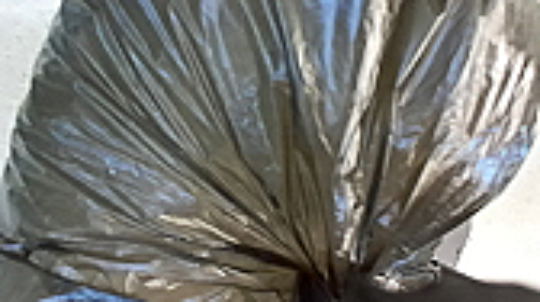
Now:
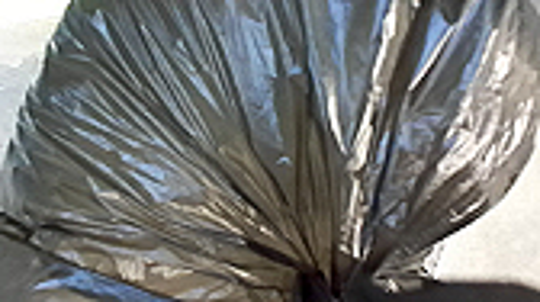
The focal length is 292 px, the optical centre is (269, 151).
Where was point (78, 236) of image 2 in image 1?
[73, 253]
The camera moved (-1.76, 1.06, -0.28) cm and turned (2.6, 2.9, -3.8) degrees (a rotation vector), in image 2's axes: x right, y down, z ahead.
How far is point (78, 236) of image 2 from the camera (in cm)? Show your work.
In image 1: (73, 253)
Lens distortion: small
With the camera's turn undone = (73, 253) rotated by (-2.6, -2.9, 3.8) degrees = (40, 258)
Shift in x = 40 - 78 = -38 px
Pixels from centre = 40 - 269 = -229 px
Depth = (focal length * move right - pixels from centre * move ahead) / shift = (292 * (-1.76) - (-229) * (-0.28)) / (-38) = (-513.92 - 64.12) / (-38) = -578.04 / (-38) = 15.2 cm
